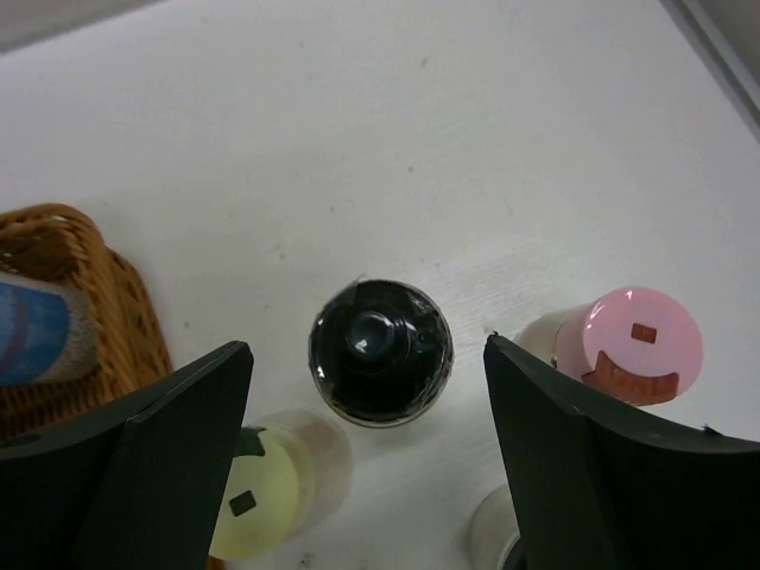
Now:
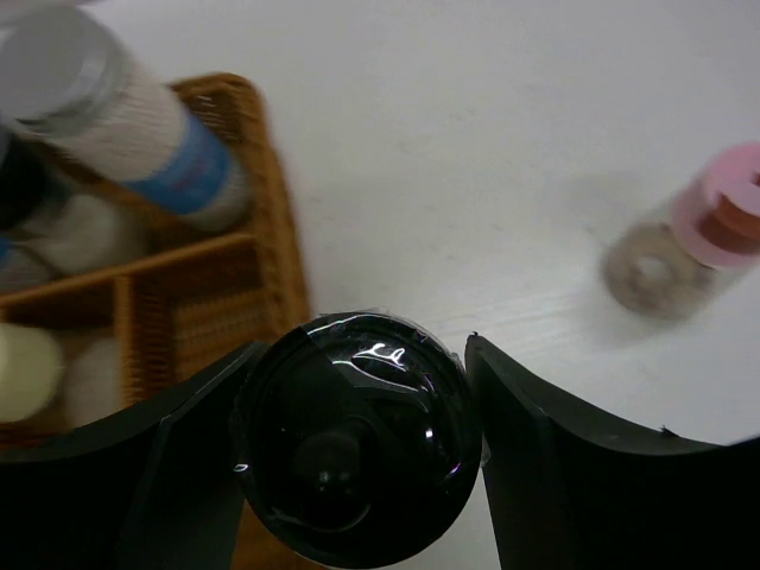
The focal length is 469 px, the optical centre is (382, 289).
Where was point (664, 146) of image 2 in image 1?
[550, 224]
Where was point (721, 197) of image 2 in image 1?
[599, 354]
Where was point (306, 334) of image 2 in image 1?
moved
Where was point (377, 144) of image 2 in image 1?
[246, 250]
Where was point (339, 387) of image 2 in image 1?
moved
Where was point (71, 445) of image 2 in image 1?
on the gripper
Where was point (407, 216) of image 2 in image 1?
[289, 335]
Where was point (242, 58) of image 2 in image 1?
[80, 156]
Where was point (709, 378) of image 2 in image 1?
hidden
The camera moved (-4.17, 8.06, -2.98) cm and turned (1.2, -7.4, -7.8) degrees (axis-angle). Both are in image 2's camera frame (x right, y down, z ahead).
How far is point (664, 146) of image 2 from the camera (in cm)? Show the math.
Same point in image 1: (550, 224)
Lens distortion: small
Corrected for the turn = (550, 224) rotated by (-1.2, 7.4, 7.8) degrees = (629, 259)
Parallax in y = 259 − 146 = 113 px
Pixels from centre = 259 − 289 = -30 px
Depth = (focal length × move down − pixels from centre × move ahead) / parallax = (469 × 8.06 − (-30) × (-2.98)) / 113 = (3780.14 − 89.4) / 113 = 3690.74 / 113 = 32.7 cm
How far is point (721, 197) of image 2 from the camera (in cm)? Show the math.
Same point in image 1: (599, 354)
Lens distortion: small
Corrected for the turn = (599, 354) rotated by (-1.2, 7.4, 7.8) degrees = (666, 404)
Parallax in y = 404 − 197 = 207 px
Pixels from centre = 404 − 289 = 115 px
Depth = (focal length × move down − pixels from centre × move ahead) / parallax = (469 × 8.06 − 115 × (-2.98)) / 207 = (3780.14 − (-342.7)) / 207 = 4122.84 / 207 = 19.9 cm
